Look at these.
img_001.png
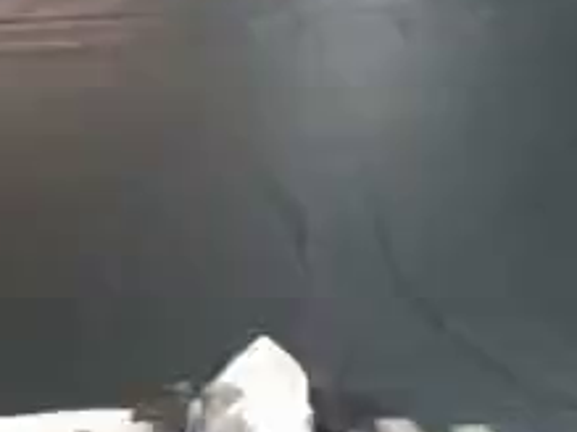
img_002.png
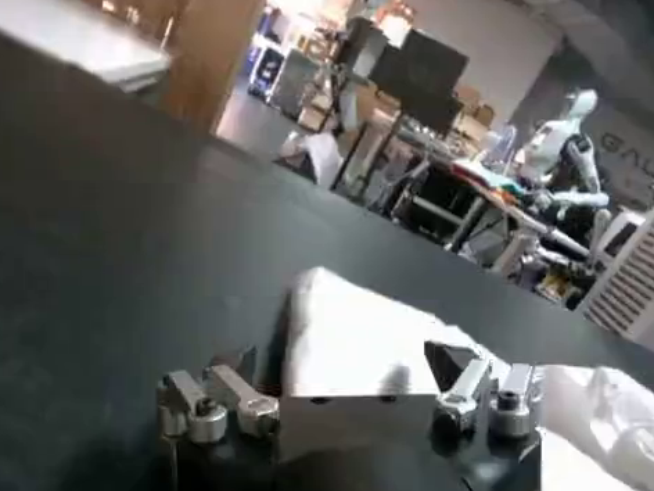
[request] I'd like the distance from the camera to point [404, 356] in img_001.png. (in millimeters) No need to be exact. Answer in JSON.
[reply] {"result_mm": 237}
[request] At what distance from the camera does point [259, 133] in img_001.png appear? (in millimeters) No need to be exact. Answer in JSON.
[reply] {"result_mm": 329}
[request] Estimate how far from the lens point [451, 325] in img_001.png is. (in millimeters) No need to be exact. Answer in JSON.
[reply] {"result_mm": 248}
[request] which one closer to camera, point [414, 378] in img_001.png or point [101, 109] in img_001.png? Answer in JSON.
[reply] {"result": "point [414, 378] in img_001.png"}
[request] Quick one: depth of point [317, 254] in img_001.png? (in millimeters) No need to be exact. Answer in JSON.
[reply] {"result_mm": 272}
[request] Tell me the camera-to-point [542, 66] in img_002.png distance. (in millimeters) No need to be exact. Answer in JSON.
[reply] {"result_mm": 6784}
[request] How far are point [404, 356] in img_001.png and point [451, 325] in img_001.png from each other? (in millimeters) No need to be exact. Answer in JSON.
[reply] {"result_mm": 20}
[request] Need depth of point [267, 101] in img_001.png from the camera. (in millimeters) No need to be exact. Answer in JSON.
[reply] {"result_mm": 349}
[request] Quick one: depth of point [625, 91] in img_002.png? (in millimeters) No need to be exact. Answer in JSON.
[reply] {"result_mm": 6721}
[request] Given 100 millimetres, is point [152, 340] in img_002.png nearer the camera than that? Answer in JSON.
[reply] {"result": false}
